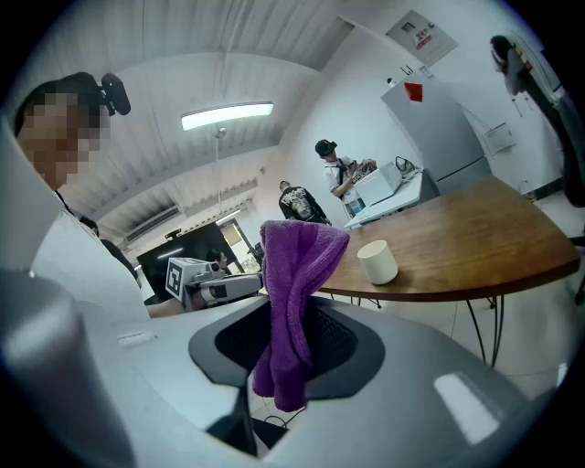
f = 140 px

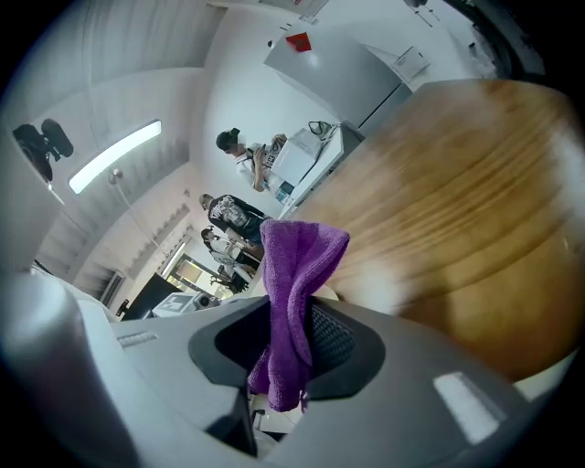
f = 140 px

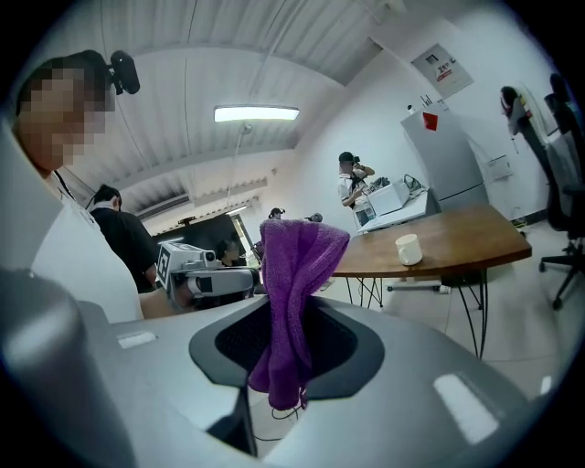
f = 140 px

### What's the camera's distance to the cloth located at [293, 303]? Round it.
9 centimetres

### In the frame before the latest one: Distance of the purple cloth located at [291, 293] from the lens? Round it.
10 centimetres

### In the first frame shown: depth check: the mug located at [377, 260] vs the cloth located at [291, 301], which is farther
the mug

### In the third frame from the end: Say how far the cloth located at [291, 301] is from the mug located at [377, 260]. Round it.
31 centimetres

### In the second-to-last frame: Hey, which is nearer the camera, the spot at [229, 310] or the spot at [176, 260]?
the spot at [229, 310]

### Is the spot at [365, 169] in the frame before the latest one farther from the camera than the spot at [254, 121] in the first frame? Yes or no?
no

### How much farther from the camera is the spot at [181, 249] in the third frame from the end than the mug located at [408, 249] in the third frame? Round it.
134 centimetres

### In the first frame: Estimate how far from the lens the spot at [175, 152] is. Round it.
175 centimetres

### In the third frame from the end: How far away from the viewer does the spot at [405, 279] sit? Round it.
29 centimetres

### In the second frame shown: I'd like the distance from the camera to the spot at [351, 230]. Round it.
24 centimetres

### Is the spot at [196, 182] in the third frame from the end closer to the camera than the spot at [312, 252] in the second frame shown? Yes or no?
no

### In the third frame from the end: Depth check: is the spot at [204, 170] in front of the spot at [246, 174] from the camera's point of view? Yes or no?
yes

